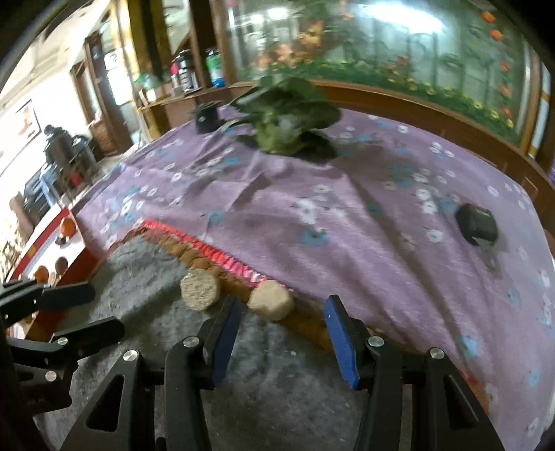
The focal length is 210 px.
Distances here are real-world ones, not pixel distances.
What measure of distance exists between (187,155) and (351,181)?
28.2 centimetres

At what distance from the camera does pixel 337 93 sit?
0.85m

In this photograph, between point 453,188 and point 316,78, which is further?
point 316,78

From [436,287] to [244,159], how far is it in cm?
28.3

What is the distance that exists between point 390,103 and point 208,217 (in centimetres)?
104.9

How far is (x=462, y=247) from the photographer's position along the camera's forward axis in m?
0.16

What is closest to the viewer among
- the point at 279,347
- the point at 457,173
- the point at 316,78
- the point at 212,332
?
the point at 212,332

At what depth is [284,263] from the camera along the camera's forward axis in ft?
0.54

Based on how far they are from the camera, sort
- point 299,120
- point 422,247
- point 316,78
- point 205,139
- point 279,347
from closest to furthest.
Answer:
point 279,347 < point 422,247 < point 299,120 < point 205,139 < point 316,78

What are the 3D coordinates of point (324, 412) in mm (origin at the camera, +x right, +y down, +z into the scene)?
(26, 97, 96)

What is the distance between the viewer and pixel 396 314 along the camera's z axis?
13.0 cm

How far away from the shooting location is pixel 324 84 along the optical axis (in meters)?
0.84

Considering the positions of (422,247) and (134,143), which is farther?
(134,143)

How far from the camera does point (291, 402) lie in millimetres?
103

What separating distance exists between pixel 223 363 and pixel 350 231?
0.443 feet

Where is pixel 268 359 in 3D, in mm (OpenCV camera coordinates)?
(-7, 70, 121)

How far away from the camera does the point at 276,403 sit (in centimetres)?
10.3

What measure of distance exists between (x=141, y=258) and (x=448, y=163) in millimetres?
461

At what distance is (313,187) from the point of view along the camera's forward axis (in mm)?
224

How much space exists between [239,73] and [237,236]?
142.0 centimetres

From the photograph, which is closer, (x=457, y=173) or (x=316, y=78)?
(x=457, y=173)

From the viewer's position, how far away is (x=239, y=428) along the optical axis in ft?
0.31

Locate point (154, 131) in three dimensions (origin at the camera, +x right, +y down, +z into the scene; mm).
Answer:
(-1251, -1151, 1640)
